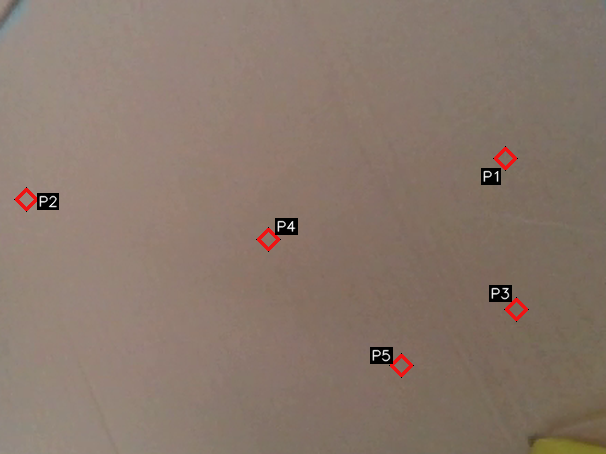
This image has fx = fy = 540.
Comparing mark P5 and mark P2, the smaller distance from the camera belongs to mark P5.
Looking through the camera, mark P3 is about ten centimetres away.
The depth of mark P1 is nine centimetres.
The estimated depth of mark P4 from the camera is twelve centimetres.
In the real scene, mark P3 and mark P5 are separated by two centimetres, point to point.
